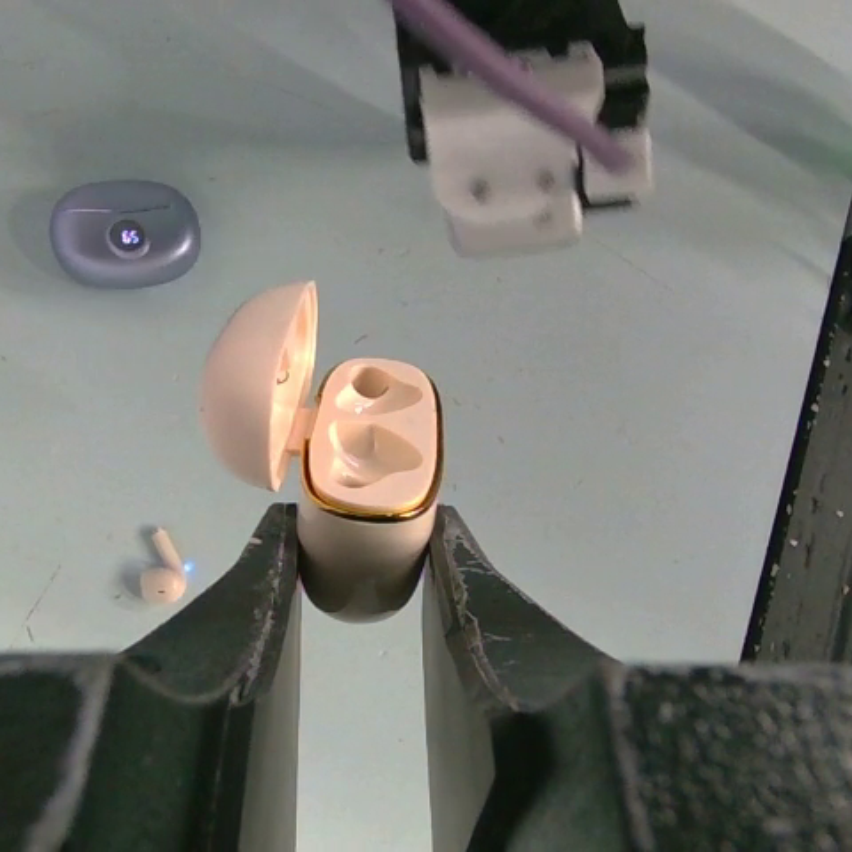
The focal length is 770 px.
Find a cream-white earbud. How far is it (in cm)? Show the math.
Position in the image: (164, 577)
Endpoints: (161, 602), (167, 535)
Apparent size = sqrt((167 - 161)^2 + (602 - 535)^2) = 67 px
Physical size ≈ 2.7 cm
Depth = focal length * physical size / apparent size = 770 * 2.7 / 67 = 31.0 cm
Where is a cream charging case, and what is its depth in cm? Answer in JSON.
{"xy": [362, 435], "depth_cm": 11.9}
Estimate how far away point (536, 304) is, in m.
0.41
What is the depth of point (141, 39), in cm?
38.4
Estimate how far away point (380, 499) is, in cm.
11.3
